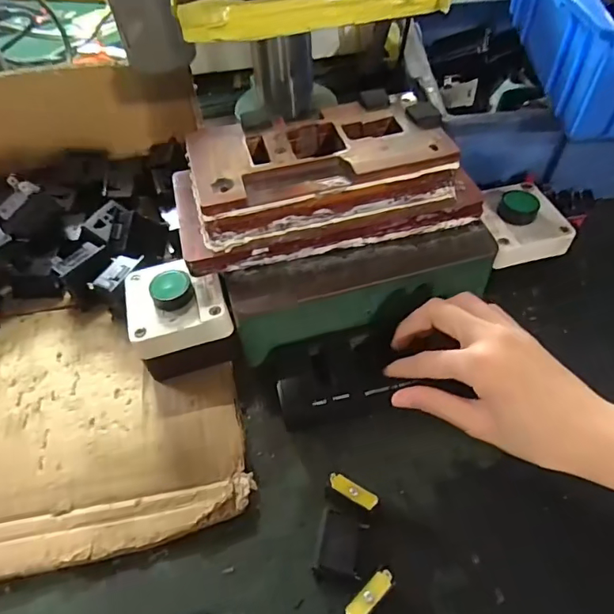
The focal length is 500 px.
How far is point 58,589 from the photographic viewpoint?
0.29 m

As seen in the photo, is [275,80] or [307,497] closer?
[307,497]

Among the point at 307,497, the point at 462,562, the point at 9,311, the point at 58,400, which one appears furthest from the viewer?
the point at 9,311

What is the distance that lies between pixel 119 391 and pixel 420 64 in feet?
1.24

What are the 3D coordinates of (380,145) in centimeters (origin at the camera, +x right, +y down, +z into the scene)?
(5.1, -11.3, 34.8)

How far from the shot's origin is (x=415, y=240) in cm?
36.1

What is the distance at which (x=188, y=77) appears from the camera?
450 mm

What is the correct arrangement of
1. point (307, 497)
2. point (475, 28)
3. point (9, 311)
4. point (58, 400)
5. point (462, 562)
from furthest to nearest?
point (475, 28) → point (9, 311) → point (58, 400) → point (307, 497) → point (462, 562)

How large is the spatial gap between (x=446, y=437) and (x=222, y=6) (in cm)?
28.2

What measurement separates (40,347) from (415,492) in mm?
297

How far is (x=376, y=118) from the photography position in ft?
1.22

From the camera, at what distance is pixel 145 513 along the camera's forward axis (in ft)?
1.02

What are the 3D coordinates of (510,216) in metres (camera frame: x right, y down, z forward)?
(0.156, -0.069, 0.383)

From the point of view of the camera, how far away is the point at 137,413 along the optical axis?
0.35 m

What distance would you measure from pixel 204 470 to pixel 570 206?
384mm

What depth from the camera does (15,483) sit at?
0.32 m

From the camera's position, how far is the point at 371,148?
0.34 metres

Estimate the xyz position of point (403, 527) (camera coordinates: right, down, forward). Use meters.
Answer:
(0.058, 0.133, 0.303)

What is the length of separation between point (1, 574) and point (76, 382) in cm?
12.8

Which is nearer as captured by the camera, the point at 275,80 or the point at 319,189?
the point at 319,189

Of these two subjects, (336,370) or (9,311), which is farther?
(9,311)

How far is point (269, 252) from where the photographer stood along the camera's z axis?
341 millimetres

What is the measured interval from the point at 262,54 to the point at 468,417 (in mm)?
346
